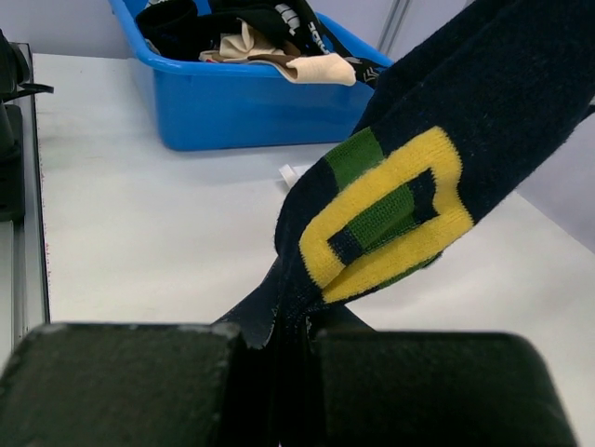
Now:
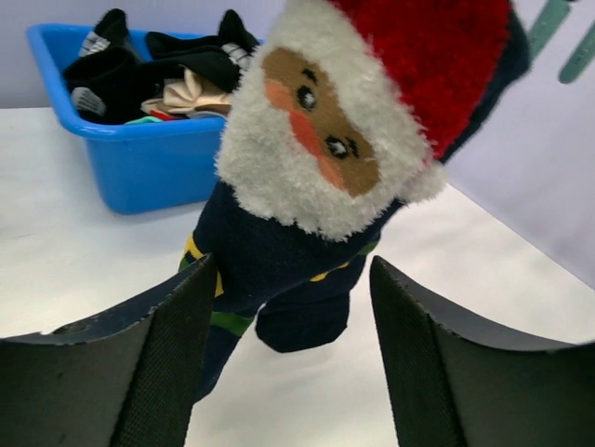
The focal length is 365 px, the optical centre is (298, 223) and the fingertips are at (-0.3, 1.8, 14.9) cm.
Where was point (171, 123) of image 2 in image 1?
[229, 65]
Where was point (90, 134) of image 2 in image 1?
[159, 66]
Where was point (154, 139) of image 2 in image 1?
[214, 77]
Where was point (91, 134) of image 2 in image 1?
[160, 66]
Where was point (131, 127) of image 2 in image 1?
[195, 63]
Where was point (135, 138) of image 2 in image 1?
[198, 74]
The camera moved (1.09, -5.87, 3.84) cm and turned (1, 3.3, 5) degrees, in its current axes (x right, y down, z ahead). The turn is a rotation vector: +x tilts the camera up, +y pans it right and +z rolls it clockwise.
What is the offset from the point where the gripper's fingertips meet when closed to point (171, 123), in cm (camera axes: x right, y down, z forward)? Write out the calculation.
In image 1: (229, 65)
Lens distortion: small
With the camera's turn undone = (229, 65) rotated by (-1, -3.3, -5) degrees = (194, 78)
Disparity in y = 78 - 123 = -45 px
Pixels from centre = 78 - 223 = -145 px
Depth = (focal length * move down - pixels from centre * move ahead) / disparity = (365 * (-5.87) - (-145) * 3.84) / (-45) = (-2142.55 - (-556.8)) / (-45) = -1585.75 / (-45) = 35.2 cm
Right of the camera = (x - centre x) * depth / focal length = (171 - 298) * 35.2 / 365 = -12.2 cm
Down from the camera = (y - centre y) * depth / focal length = (123 - 223) * 35.2 / 365 = -9.6 cm
From the fingertips = (right, down, depth) - fingertips = (-12.2, -9.6, 35.2) - (-0.3, 1.8, 14.9) = (-11.9, -11.4, 20.3) cm
Between the fingers? no
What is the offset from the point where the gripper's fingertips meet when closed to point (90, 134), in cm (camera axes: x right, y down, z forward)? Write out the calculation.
In image 1: (159, 66)
Lens distortion: small
With the camera's turn undone = (159, 66) rotated by (-1, -3.3, -5) degrees = (122, 83)
Disparity in y = 83 - 134 = -51 px
Pixels from centre = 83 - 223 = -140 px
Depth = (focal length * move down - pixels from centre * move ahead) / disparity = (365 * (-5.87) - (-140) * 3.84) / (-51) = (-2142.55 - (-537.6)) / (-51) = -1604.95 / (-51) = 31.5 cm
Right of the camera ≈ -18.2 cm
Down from the camera ≈ -7.7 cm
From the fingertips = (right, down, depth) - fingertips = (-18.2, -7.7, 31.5) - (-0.3, 1.8, 14.9) = (-17.9, -9.5, 16.6) cm
Between the fingers? no
